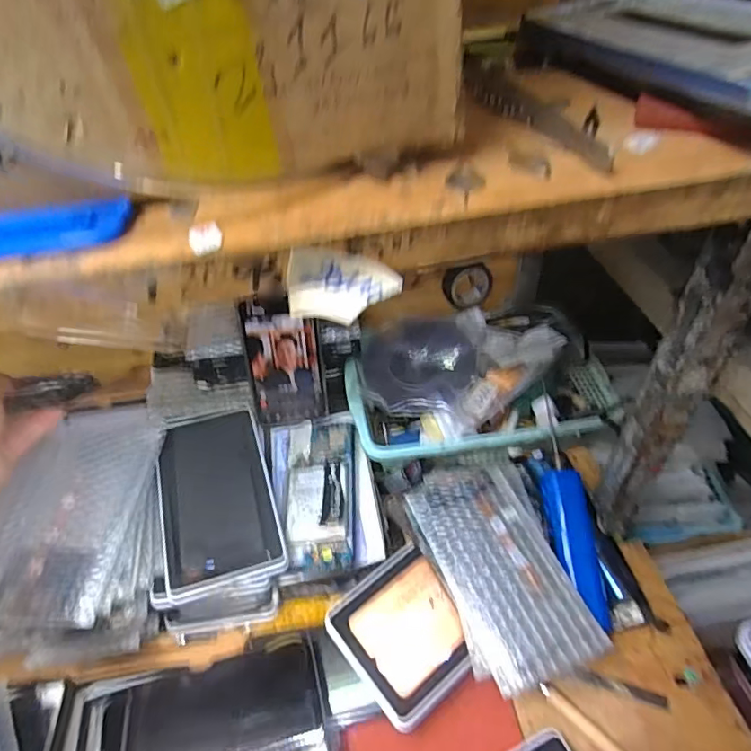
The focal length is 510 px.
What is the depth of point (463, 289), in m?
0.59
